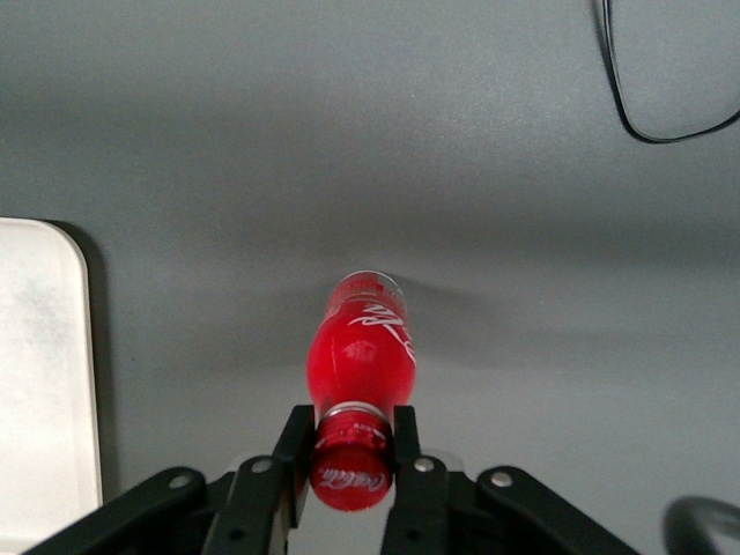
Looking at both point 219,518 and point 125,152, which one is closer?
point 219,518

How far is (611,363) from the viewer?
12.55 inches

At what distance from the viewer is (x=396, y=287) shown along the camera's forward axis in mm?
296

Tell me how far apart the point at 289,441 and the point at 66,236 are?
0.858 ft

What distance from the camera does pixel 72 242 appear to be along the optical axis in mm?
297

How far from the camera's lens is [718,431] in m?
0.33

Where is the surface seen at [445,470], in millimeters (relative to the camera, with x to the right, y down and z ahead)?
(17, 46, 106)

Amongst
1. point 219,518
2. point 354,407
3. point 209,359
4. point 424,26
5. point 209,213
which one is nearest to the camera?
point 219,518

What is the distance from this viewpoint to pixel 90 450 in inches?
12.97

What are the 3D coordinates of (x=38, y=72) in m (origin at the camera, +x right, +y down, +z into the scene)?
(-0.213, -0.131, 0.280)

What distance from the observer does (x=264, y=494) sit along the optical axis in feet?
0.32

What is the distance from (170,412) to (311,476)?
23.7 centimetres

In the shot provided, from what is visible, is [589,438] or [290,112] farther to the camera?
[589,438]

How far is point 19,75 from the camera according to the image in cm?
28.0

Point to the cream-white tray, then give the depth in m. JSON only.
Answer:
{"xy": [41, 382], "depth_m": 0.319}

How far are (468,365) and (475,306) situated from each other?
44mm

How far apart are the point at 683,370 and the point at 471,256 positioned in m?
0.18

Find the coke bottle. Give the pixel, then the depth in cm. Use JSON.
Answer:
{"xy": [360, 353], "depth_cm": 17.9}

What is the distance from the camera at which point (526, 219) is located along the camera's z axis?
0.30 metres
